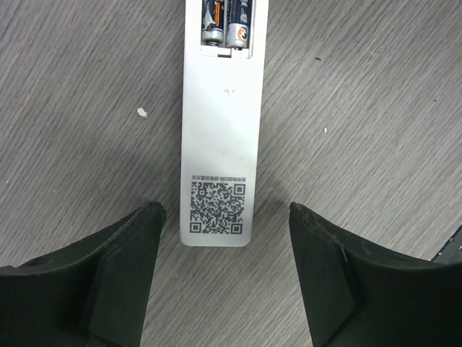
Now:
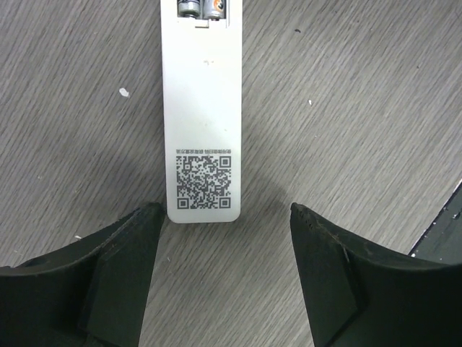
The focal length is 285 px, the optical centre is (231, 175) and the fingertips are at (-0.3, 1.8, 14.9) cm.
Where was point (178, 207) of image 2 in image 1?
[191, 230]
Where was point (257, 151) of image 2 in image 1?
[270, 175]
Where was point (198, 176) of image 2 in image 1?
[212, 202]
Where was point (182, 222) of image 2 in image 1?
[193, 245]
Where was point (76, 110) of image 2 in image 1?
[93, 128]
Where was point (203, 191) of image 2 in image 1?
[216, 216]
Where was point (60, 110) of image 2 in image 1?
[78, 127]
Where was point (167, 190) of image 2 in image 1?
[181, 214]
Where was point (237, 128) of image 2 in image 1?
[253, 157]
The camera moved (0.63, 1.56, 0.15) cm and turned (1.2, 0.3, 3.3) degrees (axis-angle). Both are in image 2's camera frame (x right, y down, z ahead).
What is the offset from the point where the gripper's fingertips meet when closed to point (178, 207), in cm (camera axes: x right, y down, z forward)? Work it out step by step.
In image 1: (191, 230)
Lens distortion: small
Corrected for the turn = (191, 230) rotated by (-1.2, -0.3, -3.3) degrees = (193, 239)
Shift in y = 239 - 207 = 32 px
Pixels from centre = 239 - 175 = 64 px
Depth = (focal length * move down - pixels from centre * move ahead) / shift = (285 * 1.56 - 64 * 0.15) / 32 = (444.6 - 9.6) / 32 = 435 / 32 = 13.6 cm
Right of the camera = (x - centre x) * depth / focal length = (178 - 231) * 13.6 / 285 = -2.5 cm
Down from the camera = (y - centre y) * depth / focal length = (207 - 175) * 13.6 / 285 = 1.5 cm
From the fingertips = (right, down, depth) - fingertips = (-2.5, 1.5, 13.6) - (-0.3, 1.8, 14.9) = (-2.2, -0.3, -1.3) cm
If I closed now, would that point be between the fingertips? maybe
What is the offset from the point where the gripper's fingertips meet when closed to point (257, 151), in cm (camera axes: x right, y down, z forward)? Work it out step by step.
In image 1: (270, 175)
Lens distortion: small
Corrected for the turn = (270, 175) rotated by (-1.2, -0.3, -3.3) degrees = (269, 179)
Shift in y = 179 - 151 = 28 px
Pixels from centre = 179 - 175 = 4 px
Depth = (focal length * move down - pixels from centre * move ahead) / shift = (285 * 1.56 - 4 * 0.15) / 28 = (444.6 - 0.6) / 28 = 444 / 28 = 15.9 cm
Right of the camera = (x - centre x) * depth / focal length = (257 - 231) * 15.9 / 285 = 1.5 cm
Down from the camera = (y - centre y) * depth / focal length = (151 - 175) * 15.9 / 285 = -1.3 cm
From the fingertips = (right, down, depth) - fingertips = (1.5, -1.3, 15.9) - (-0.3, 1.8, 14.9) = (1.8, -3.1, 1.0) cm
If I closed now, would that point be between the fingertips? no
